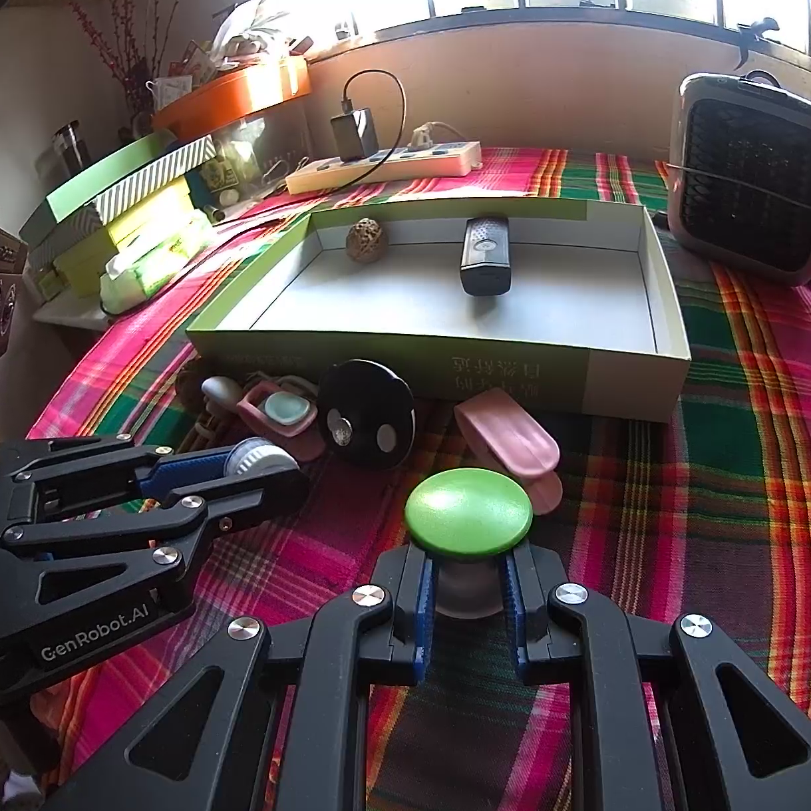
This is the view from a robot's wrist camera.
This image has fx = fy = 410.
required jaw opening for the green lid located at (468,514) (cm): 3
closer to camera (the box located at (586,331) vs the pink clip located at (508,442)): pink clip
